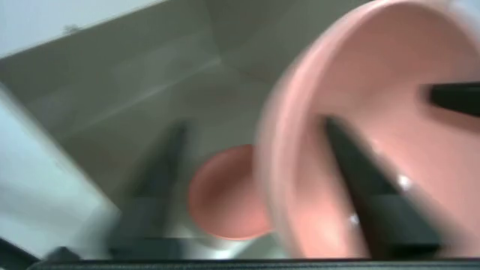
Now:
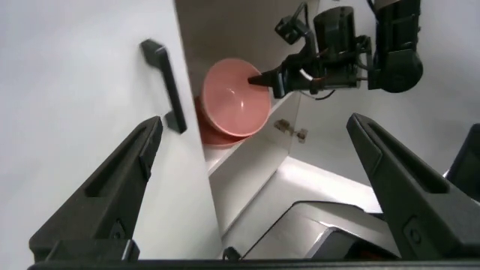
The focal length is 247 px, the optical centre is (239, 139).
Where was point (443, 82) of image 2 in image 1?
out of view
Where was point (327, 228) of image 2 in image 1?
out of view
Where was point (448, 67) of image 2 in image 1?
out of view
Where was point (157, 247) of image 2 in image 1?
out of view
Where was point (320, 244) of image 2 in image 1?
out of view
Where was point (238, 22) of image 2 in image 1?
[285, 55]
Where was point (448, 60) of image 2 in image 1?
out of view
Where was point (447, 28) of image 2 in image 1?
out of view
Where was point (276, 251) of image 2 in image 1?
out of view
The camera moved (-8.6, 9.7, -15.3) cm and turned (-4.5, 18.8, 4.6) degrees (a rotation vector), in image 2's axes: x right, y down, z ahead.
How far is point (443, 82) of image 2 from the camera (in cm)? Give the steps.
In image 1: out of view, so can't triangulate
Depth by eye ≈ 48.8 cm
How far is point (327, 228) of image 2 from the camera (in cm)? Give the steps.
In image 1: out of view, so can't triangulate
Depth by eye ≈ 55.2 cm
